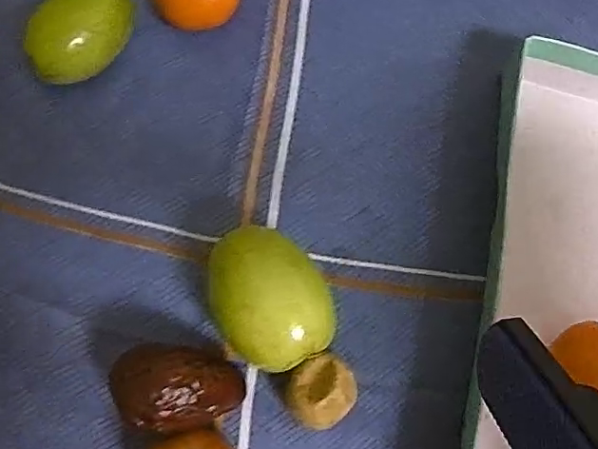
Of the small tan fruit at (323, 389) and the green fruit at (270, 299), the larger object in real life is the green fruit.
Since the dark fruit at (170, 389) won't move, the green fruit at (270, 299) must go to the left in the image to meet it.
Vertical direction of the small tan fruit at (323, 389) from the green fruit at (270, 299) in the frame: down
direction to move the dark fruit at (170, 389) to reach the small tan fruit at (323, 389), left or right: right
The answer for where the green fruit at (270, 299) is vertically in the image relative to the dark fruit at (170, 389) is up.
